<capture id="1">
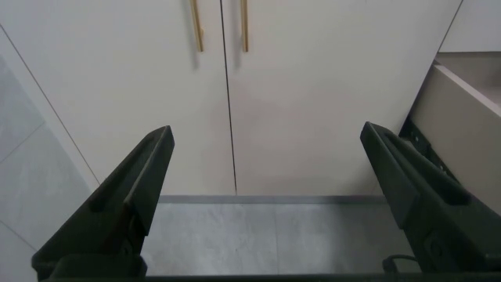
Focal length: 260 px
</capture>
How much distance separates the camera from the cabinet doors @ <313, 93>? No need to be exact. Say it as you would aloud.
five hundred forty-six millimetres

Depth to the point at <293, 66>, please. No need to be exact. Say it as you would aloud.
five hundred five millimetres

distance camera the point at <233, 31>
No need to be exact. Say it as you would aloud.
four hundred fifty-nine millimetres

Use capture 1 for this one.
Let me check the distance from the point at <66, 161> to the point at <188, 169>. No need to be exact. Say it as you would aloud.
three hundred eighteen millimetres

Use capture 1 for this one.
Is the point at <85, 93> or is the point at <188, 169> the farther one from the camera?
the point at <188, 169>

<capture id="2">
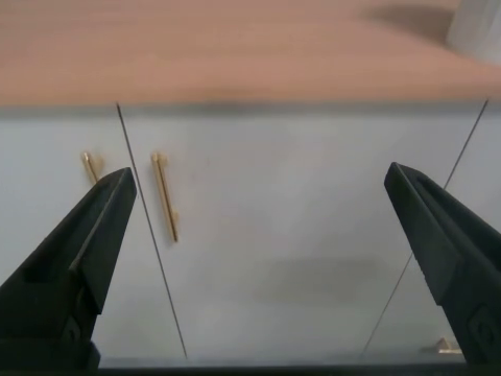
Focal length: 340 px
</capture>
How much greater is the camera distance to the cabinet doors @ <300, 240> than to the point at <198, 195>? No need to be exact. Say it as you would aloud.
seventy millimetres

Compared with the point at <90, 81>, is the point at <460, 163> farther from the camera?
yes

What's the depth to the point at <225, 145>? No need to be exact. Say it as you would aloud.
three hundred ninety-six millimetres

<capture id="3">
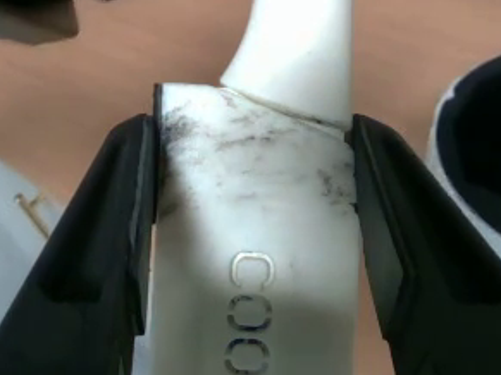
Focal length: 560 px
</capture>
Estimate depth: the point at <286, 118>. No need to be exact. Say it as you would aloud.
one hundred thirty-three millimetres

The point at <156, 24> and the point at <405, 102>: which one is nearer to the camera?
the point at <405, 102>

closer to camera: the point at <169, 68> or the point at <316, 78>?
the point at <316, 78>

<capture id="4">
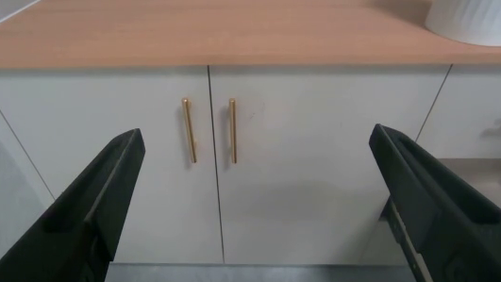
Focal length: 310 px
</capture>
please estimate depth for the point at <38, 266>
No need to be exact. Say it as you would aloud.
sixty-five millimetres

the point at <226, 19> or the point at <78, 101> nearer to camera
the point at <78, 101>

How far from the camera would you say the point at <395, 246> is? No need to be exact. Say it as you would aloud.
nine hundred three millimetres

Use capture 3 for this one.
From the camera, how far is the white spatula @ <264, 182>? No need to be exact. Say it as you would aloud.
one hundred thirty millimetres

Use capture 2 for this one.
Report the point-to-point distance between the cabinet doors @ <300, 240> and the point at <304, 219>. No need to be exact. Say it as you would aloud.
forty-nine millimetres

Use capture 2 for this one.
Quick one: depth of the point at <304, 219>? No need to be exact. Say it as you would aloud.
four hundred eighty-seven millimetres

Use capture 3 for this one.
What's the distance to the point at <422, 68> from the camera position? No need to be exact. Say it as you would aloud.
six hundred twenty-four millimetres

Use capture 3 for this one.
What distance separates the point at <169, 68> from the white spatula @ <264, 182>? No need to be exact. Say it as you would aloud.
five hundred ninety-one millimetres

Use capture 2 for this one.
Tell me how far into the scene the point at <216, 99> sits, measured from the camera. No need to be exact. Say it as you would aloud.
three hundred forty-two millimetres

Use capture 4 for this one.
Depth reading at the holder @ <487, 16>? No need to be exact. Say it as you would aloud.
four hundred ninety-four millimetres

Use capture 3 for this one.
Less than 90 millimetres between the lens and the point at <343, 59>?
no

